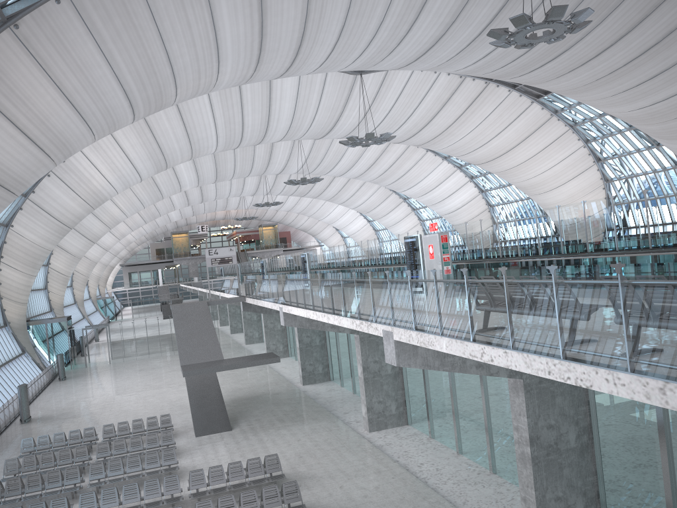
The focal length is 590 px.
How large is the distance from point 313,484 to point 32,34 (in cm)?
1741

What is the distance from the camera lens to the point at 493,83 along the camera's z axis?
44.6m

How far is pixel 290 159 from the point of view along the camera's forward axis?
6310cm

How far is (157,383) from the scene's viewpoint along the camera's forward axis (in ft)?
116

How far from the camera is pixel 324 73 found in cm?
4080

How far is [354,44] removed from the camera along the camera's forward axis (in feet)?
94.8

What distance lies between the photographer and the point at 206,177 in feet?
204

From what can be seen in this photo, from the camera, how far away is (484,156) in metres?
52.9

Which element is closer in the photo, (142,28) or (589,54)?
(142,28)

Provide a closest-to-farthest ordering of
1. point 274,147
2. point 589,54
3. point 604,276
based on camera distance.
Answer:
point 604,276 → point 589,54 → point 274,147

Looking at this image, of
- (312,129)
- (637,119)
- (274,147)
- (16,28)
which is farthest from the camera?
(274,147)

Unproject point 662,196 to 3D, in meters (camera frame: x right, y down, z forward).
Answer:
(6.91, -1.22, 12.51)

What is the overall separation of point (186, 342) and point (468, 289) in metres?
18.3

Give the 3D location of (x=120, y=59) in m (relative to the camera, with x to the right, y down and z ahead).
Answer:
(-8.46, -7.53, 22.76)

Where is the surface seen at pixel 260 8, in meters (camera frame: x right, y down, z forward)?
(-3.20, -10.04, 23.96)

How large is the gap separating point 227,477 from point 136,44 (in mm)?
16220

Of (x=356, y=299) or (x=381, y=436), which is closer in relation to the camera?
(x=356, y=299)

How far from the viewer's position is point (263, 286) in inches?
938

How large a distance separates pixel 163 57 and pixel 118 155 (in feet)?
57.2

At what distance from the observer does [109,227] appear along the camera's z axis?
60.4m

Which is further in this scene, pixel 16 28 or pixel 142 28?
pixel 142 28

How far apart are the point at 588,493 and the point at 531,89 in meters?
38.0

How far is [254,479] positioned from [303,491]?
2040 millimetres
